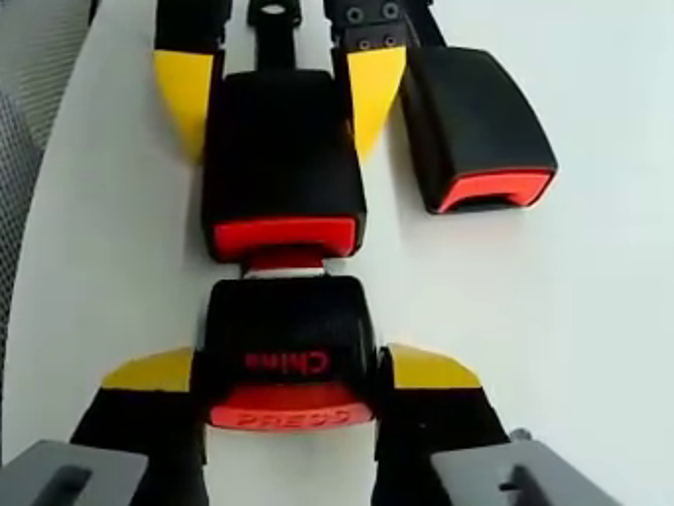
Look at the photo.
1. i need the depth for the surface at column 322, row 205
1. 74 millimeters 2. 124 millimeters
2.
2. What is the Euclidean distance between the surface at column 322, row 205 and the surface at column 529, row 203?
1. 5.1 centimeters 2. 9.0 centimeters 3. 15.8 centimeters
2.
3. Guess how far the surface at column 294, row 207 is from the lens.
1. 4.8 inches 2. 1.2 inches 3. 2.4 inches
1.
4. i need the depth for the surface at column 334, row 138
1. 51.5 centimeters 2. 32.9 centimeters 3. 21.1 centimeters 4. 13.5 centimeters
4.
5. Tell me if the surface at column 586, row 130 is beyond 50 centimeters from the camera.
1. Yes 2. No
2.
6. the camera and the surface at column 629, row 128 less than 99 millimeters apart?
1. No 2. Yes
1.
